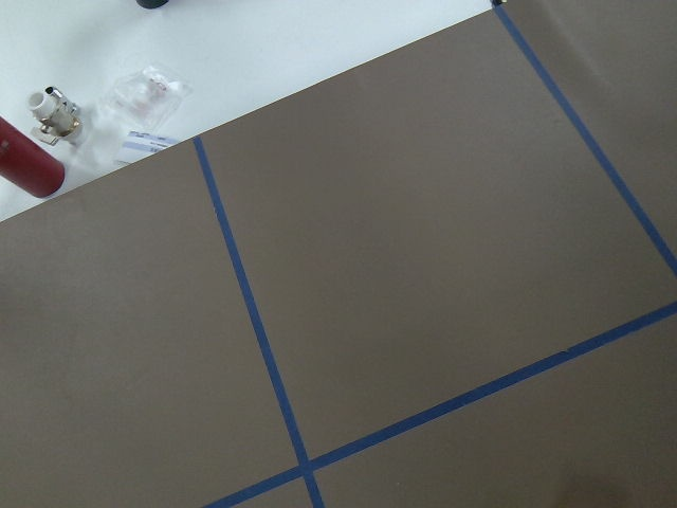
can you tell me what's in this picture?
a brown surface marked with blue lines, next to a white area holding a red cylinder, a small metal and white fitting, and a clear plastic bag.

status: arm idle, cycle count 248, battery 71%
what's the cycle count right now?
248

Estimate how far from the lens the red can at (26, 159) is. (Unit: cm) Digits only.
62.5

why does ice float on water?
ice is less dense than liquid water because water expands when it freezes.

Let me know the depth of the spot at pixel (662, 216). (Unit: cm) Digits only.
49.3

Please estimate how far the spot at pixel (538, 230) lies from the red can at (26, 159). (Unit: cm) Digits only.
62.4

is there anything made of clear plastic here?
yes, there is

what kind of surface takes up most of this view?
a flat brown surface

